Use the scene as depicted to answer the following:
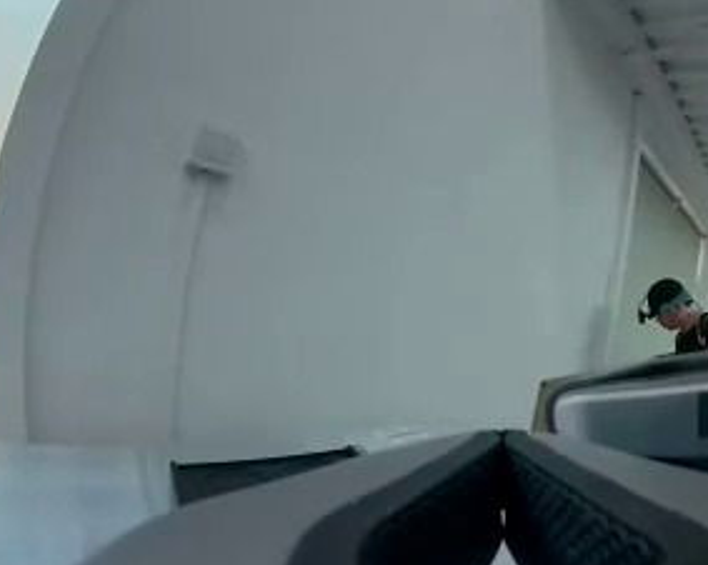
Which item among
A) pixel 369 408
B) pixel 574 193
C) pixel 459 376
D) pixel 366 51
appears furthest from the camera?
pixel 574 193

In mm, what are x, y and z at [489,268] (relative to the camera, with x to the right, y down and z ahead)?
(444, -43, 1207)

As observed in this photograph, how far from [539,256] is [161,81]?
131.8cm

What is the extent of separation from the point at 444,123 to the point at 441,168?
136 millimetres

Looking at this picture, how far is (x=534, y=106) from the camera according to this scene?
1.218m

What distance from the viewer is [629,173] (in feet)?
5.597

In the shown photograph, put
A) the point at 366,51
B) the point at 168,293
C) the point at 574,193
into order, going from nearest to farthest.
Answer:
the point at 168,293
the point at 366,51
the point at 574,193

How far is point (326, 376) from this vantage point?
3.162ft

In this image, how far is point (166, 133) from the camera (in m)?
0.719

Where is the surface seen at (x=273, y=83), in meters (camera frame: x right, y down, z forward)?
(-0.194, -0.422, 0.795)

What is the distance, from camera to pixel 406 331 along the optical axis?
3.500 feet

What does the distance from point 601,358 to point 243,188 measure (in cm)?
197.9

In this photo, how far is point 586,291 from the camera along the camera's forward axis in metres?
1.600

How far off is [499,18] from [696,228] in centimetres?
384.1

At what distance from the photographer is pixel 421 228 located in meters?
1.048

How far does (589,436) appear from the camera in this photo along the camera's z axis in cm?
11.4

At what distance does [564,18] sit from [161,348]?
1.856 metres

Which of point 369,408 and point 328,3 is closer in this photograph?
point 328,3

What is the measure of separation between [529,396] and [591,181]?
107.2cm

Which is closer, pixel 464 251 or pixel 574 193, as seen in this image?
pixel 464 251

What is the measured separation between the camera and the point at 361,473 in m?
0.089

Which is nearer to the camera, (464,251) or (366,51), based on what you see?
(366,51)

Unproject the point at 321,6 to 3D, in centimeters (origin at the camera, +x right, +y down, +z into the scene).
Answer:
(-11.9, -64.4, 80.2)
